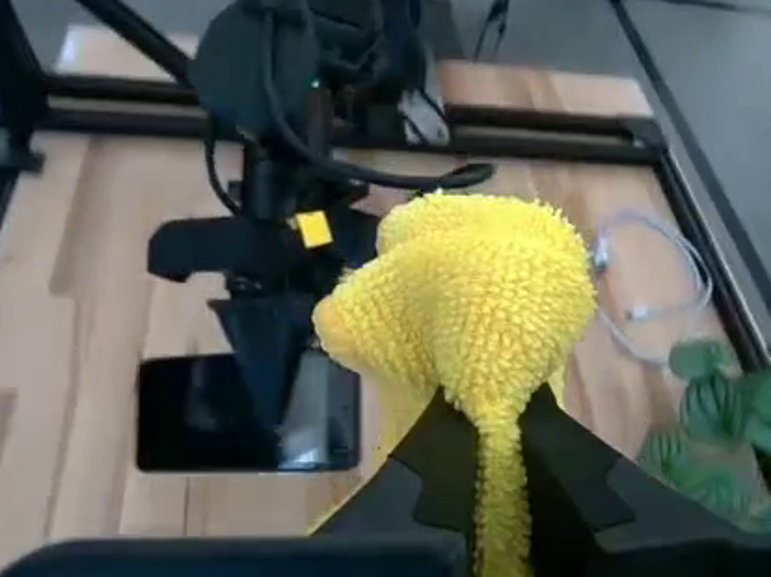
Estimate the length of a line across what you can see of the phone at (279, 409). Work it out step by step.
Real size ≈ 17.9 cm
Endpoints: (137, 412), (357, 408)
Size in the image = √((357 - 137)² + (412 - 408)²) = 220 px
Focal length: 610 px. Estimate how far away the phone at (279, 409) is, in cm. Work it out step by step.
Depth = focal length × real size / size in the image = 610 × 17.9 / 220 = 49.6 cm
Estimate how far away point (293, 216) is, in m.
0.355
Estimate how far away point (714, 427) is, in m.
0.503
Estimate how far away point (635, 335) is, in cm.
64.3
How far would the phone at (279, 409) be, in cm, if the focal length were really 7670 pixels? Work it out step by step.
Depth = focal length × real size / size in the image = 7670 × 17.9 / 220 = 624.1 cm
